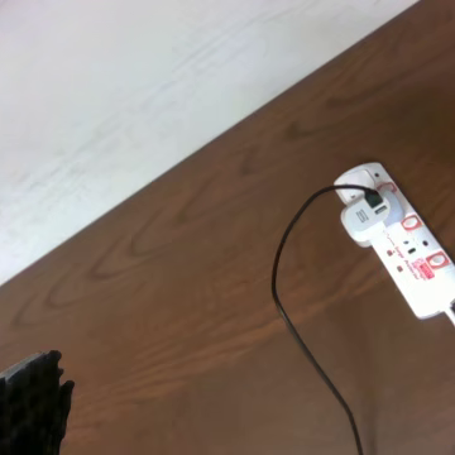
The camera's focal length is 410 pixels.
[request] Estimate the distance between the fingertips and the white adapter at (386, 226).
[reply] About 423mm
